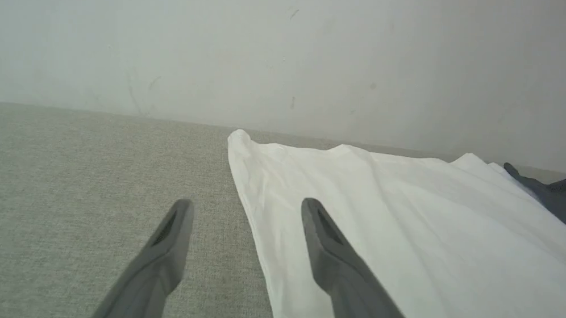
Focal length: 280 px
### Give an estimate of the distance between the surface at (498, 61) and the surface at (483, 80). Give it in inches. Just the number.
1.4

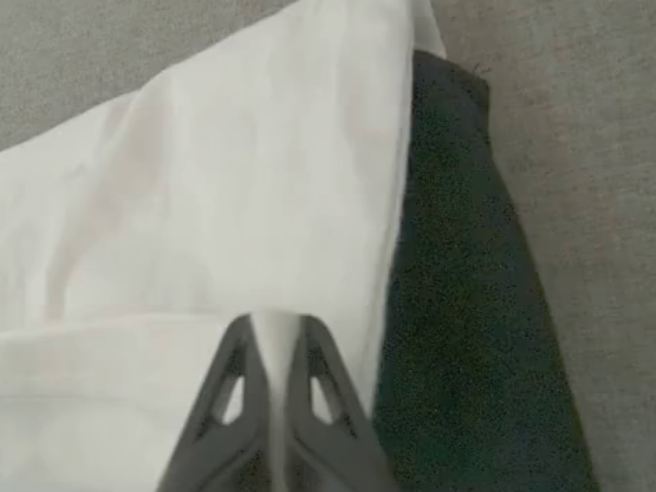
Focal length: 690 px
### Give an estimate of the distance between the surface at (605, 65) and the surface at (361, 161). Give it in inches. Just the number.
3.3

